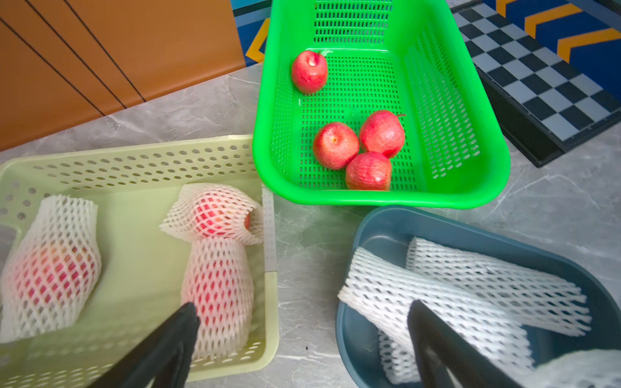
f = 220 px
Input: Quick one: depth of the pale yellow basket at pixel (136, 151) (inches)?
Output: 9.7
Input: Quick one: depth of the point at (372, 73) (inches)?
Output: 15.8
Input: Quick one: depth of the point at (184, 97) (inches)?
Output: 15.3
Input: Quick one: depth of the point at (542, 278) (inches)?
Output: 8.8
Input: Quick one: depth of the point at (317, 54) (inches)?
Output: 13.6
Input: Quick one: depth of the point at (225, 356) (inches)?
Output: 7.3
